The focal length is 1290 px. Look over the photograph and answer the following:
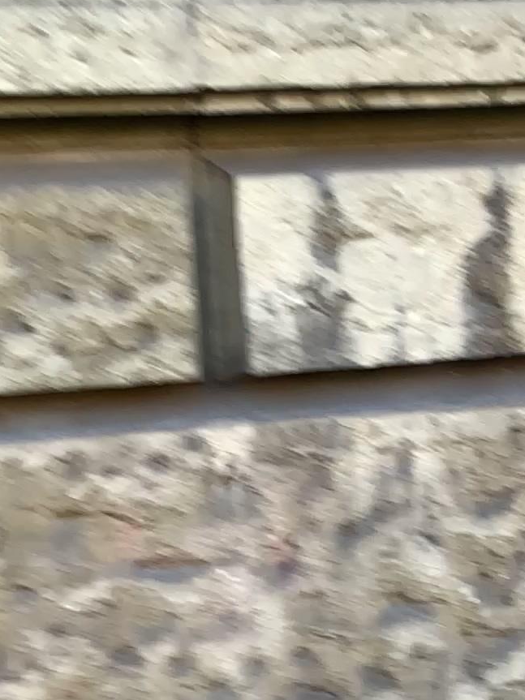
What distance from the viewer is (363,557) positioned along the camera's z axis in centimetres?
172

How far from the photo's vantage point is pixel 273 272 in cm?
166

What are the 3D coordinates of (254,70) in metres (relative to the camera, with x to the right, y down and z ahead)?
(-0.01, -0.33, 1.60)

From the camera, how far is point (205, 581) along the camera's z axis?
5.53 ft

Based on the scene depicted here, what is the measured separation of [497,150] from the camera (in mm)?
1719

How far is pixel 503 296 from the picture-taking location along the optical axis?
171 centimetres

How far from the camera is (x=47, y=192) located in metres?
1.61

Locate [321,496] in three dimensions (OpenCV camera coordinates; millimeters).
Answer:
(77, 193, 1698)

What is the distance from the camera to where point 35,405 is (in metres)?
1.66

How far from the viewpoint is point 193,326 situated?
5.55 ft

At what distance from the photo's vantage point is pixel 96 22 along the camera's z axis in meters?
1.57
